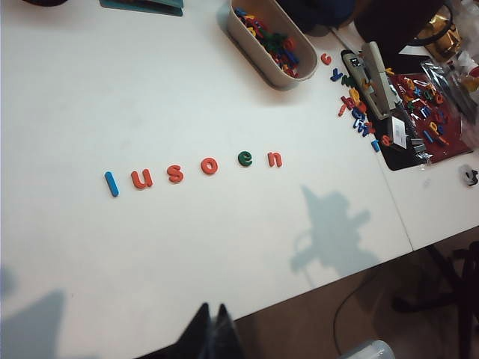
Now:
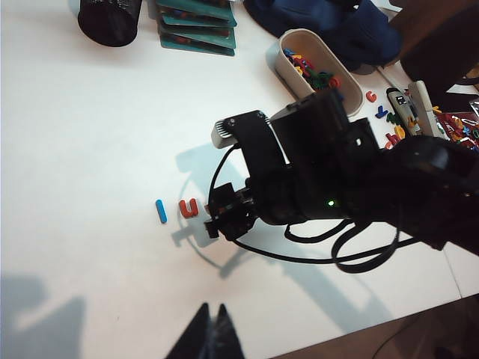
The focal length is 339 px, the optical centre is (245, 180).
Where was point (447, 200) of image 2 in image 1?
moved
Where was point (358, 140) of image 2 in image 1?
moved
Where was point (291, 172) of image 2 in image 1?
moved
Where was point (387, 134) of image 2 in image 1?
[342, 98]
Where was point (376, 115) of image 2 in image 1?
[331, 78]
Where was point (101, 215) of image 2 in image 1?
[44, 191]
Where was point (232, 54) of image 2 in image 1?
[179, 13]
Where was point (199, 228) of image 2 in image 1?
[155, 199]
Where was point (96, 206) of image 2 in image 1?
[38, 182]
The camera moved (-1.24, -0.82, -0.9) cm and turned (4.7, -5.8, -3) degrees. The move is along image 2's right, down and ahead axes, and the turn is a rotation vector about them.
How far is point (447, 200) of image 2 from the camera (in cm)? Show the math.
In image 1: it moved, so can't triangulate
Depth ≈ 21.8 cm
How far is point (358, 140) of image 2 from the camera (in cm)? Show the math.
In image 1: it moved, so can't triangulate
Depth ≈ 27.5 cm
